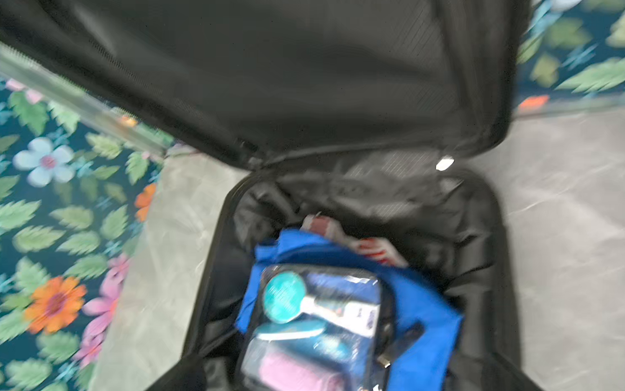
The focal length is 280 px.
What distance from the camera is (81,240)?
68.0 cm

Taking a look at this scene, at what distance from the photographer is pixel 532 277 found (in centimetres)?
32.1

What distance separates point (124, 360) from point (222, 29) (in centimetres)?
64.7

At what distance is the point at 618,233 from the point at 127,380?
0.82 metres

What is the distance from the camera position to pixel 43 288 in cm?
62.5

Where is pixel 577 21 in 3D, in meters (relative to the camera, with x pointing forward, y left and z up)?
(0.295, -0.300, 0.185)

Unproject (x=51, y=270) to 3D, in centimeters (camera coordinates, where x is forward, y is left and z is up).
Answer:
(63.7, 53.7, -14.6)

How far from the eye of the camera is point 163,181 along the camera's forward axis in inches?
29.35

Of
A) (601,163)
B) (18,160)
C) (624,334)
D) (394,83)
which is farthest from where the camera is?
(18,160)

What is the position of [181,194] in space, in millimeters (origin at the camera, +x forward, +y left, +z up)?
(694, 301, 2)

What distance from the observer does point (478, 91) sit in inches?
7.84

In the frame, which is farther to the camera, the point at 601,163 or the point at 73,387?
the point at 73,387

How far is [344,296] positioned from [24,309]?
2.171 ft

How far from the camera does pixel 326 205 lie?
0.45 m

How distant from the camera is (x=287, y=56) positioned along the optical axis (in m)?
0.23

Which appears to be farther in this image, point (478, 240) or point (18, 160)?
point (18, 160)

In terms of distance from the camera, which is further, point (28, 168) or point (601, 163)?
point (28, 168)

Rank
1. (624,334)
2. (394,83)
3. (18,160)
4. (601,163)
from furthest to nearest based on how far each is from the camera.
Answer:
(18,160), (601,163), (624,334), (394,83)

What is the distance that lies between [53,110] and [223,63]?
23.93 inches

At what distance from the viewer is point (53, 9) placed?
0.776ft

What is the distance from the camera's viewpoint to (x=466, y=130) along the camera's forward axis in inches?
9.82

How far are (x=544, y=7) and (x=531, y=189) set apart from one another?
0.20 meters

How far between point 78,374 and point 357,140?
787 millimetres
